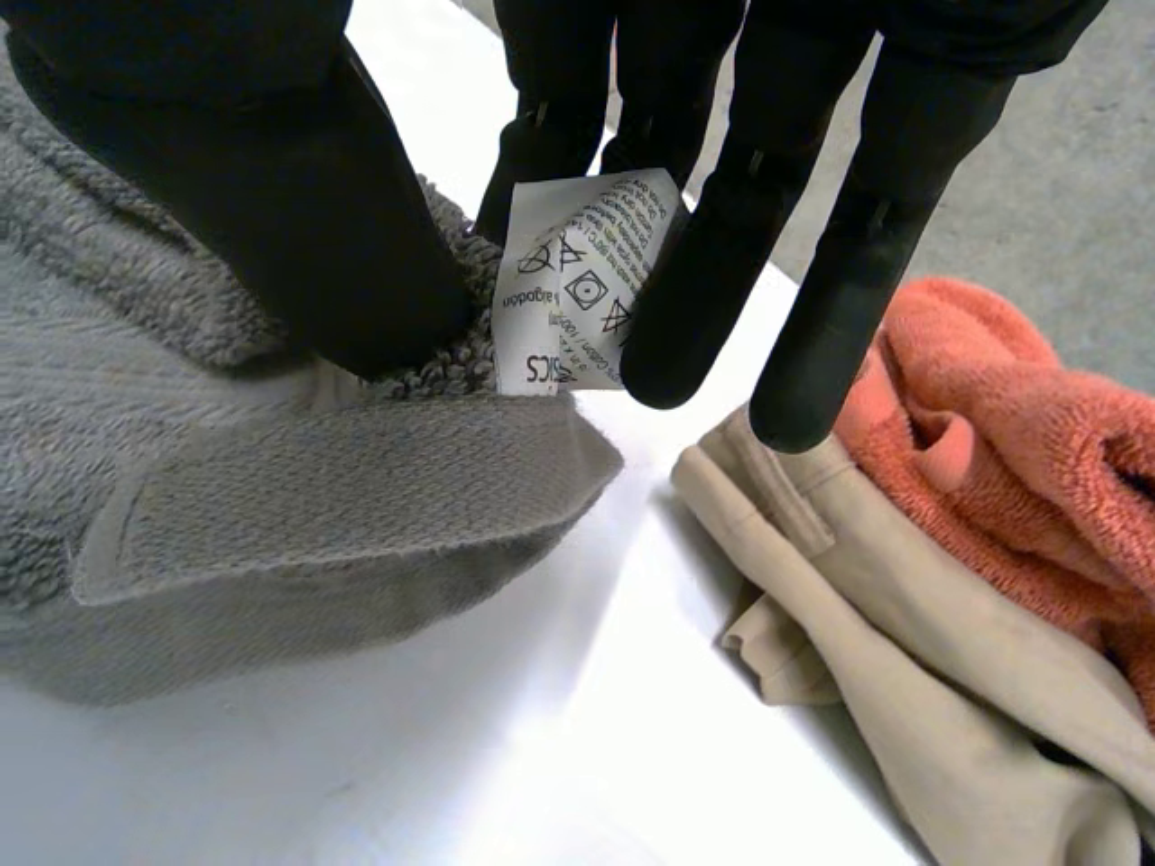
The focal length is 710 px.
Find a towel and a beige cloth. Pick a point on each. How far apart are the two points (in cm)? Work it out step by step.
Towel: pixel (1016, 455), depth ≈ 20.3 cm
Beige cloth: pixel (960, 686), depth ≈ 21.0 cm
Gap in the image plane ≈ 7.0 cm
Depth gap = 21.0 − 20.3 = 0.7 cm
Distance = √(gap in the image plane² + depth gap²) = √(7.0² + 0.7²) = 7.0 cm
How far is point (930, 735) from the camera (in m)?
0.207
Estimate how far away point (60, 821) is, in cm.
12.0
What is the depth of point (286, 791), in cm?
14.0
